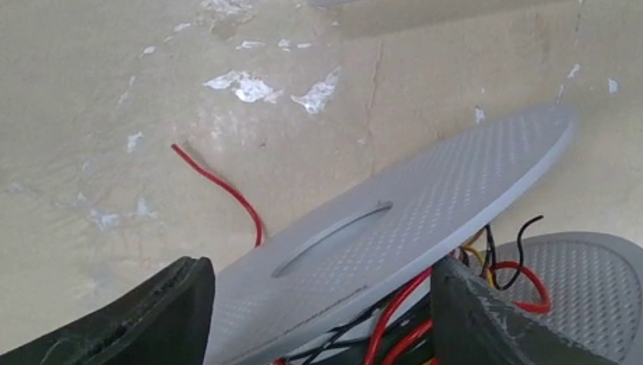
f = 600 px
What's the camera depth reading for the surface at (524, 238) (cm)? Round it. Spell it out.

Thirty-two centimetres.

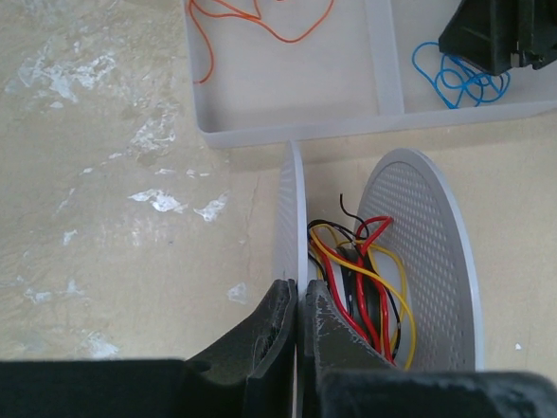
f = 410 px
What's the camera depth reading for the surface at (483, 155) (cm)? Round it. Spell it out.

Thirty-four centimetres.

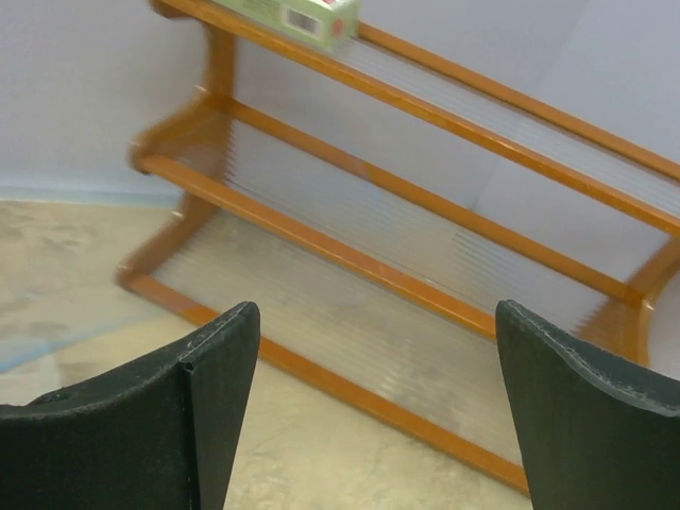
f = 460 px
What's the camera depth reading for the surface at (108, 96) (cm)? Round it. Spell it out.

Fifty-three centimetres.

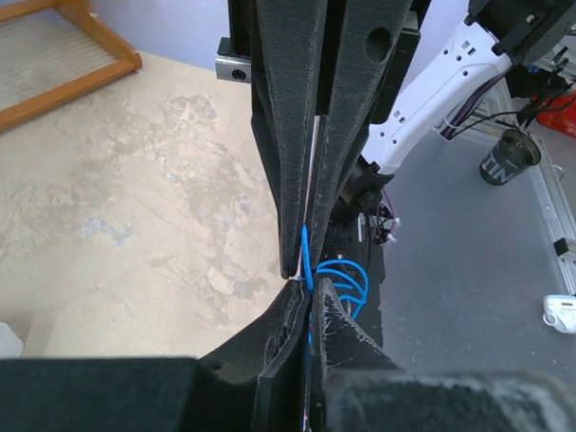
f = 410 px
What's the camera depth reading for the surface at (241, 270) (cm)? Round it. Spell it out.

Fifty-six centimetres.

